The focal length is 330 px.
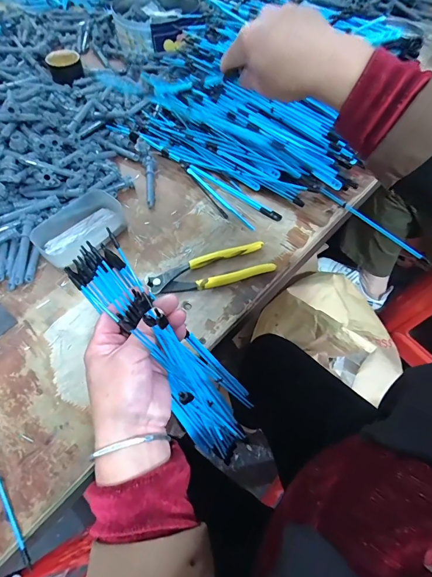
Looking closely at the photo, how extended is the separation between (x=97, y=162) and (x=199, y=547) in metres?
0.50

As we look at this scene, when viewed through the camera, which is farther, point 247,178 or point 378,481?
point 247,178

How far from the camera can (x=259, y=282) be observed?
0.43m

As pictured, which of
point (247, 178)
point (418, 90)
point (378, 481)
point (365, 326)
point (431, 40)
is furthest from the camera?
point (365, 326)

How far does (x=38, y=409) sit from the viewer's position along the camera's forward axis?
13.70 inches

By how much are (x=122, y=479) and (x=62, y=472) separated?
0.12 m

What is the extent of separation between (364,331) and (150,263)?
780mm

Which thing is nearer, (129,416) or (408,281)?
(129,416)

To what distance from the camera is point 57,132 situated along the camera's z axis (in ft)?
1.74

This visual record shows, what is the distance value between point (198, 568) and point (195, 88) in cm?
59.6

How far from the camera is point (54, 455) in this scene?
1.065 feet

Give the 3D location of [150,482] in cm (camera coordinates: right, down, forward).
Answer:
(-4.6, 13.6, 23.3)

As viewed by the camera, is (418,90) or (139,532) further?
(418,90)

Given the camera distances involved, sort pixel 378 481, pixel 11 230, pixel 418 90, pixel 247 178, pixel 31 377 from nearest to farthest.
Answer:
pixel 378 481 → pixel 418 90 → pixel 31 377 → pixel 11 230 → pixel 247 178

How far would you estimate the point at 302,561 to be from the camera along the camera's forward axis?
196 mm

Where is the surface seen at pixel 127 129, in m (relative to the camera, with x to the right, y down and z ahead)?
(-0.153, -0.274, 0.576)

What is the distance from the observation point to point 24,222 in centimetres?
44.7

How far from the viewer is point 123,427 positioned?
9.49 inches

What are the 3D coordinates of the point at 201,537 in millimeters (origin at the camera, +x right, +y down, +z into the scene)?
(-11, 185, 248)

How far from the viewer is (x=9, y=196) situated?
0.47 metres

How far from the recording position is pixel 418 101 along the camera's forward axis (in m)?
0.25

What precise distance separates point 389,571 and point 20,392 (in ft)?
1.17

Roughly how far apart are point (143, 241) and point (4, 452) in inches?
11.34
